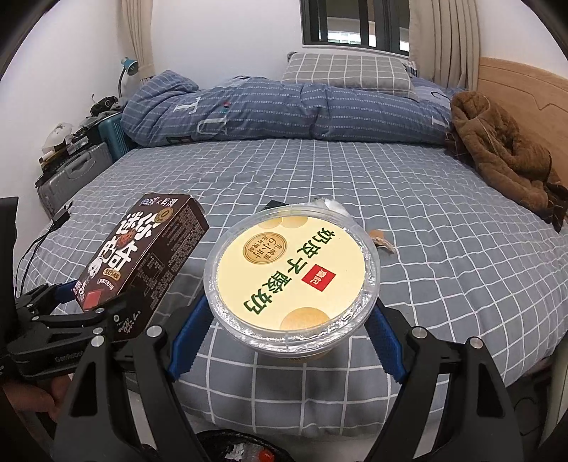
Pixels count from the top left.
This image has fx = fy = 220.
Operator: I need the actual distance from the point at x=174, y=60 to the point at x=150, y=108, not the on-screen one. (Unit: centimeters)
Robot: 47.6 centimeters
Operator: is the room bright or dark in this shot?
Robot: bright and well lit
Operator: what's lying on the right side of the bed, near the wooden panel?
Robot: a bunched-up brown blanket or piece of clothing is lying there.
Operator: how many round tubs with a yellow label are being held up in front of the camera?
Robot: just one
